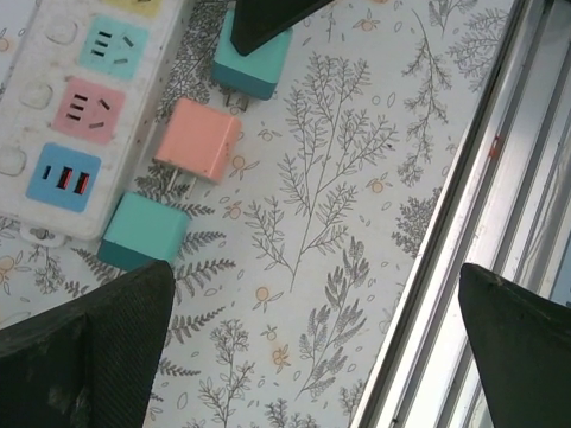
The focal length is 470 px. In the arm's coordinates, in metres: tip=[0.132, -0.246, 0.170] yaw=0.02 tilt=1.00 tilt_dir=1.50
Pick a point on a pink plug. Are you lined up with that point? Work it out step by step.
Pink plug: pixel (197, 141)
Going straight down, the gripper lands at: (284, 272)
Offset right in the picture ≈ -0.054 m
Offset up in the picture ≈ 0.079 m
Picture right, in the arm's axes = (cos(yaw), sin(yaw)) = (cos(0.02), sin(0.02)) = (1.000, 0.020)
Picture up, in the arm's axes = (-sin(yaw), cos(yaw)) = (-0.020, 1.000)
Move = offset right · picture right + offset up · picture up = -0.054 · (1.000, 0.020) + 0.079 · (-0.020, 1.000) = (-0.056, 0.078) m
Target = tip + move = (0.132, -0.246) + (-0.056, 0.078) = (0.076, -0.168) m
Distance to move = √((-0.056)² + 0.078²) = 0.096 m
Lined up (within 0.02 m)? 0.096 ≥ 0.02, so no
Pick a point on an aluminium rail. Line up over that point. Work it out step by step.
Aluminium rail: pixel (494, 235)
Going straight down, the gripper lands at: (284, 272)
Offset right in the picture ≈ 0.152 m
Offset up in the picture ≈ 0.026 m
Picture right, in the arm's axes = (cos(yaw), sin(yaw)) = (cos(0.02), sin(0.02)) = (1.000, 0.020)
Picture up, in the arm's axes = (-sin(yaw), cos(yaw)) = (-0.020, 1.000)
Move = offset right · picture right + offset up · picture up = 0.152 · (1.000, 0.020) + 0.026 · (-0.020, 1.000) = (0.151, 0.029) m
Target = tip + move = (0.132, -0.246) + (0.151, 0.029) = (0.283, -0.217) m
Distance to move = √(0.151² + 0.029²) = 0.154 m
Lined up before moving (within 0.02 m)? 0.154 ≥ 0.02, so no
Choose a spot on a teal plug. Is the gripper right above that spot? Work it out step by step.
Teal plug: pixel (249, 61)
Going straight down, the gripper lands at: (284, 272)
Offset right in the picture ≈ -0.023 m
Offset up in the picture ≈ 0.131 m
Picture right, in the arm's axes = (cos(yaw), sin(yaw)) = (cos(0.02), sin(0.02)) = (1.000, 0.020)
Picture up, in the arm's axes = (-sin(yaw), cos(yaw)) = (-0.020, 1.000)
Move = offset right · picture right + offset up · picture up = -0.023 · (1.000, 0.020) + 0.131 · (-0.020, 1.000) = (-0.026, 0.131) m
Target = tip + move = (0.132, -0.246) + (-0.026, 0.131) = (0.106, -0.115) m
Distance to move = √((-0.026)² + 0.131²) = 0.134 m
Lined up (within 0.02 m)? 0.134 ≥ 0.02, so no
